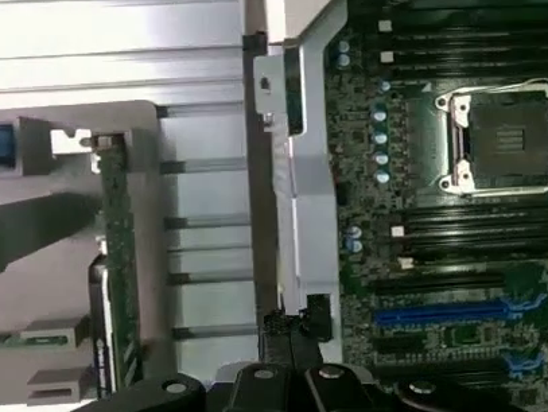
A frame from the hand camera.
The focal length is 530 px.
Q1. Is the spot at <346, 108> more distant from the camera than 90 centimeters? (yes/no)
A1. no

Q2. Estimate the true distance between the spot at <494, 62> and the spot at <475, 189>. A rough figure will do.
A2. approx. 9 centimeters

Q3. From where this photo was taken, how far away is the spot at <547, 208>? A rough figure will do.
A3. approx. 37 centimeters

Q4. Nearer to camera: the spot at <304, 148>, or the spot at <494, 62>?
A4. the spot at <304, 148>

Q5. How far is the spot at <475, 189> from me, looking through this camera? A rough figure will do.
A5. approx. 37 centimeters

